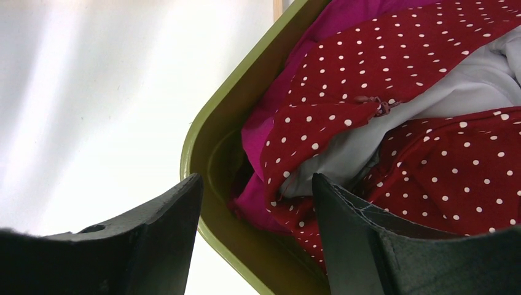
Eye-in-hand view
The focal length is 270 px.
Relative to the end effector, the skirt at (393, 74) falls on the right.
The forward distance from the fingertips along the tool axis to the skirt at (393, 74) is 5.1 centimeters.
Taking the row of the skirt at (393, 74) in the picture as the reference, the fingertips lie below it.
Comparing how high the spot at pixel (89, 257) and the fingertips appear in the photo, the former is lower.
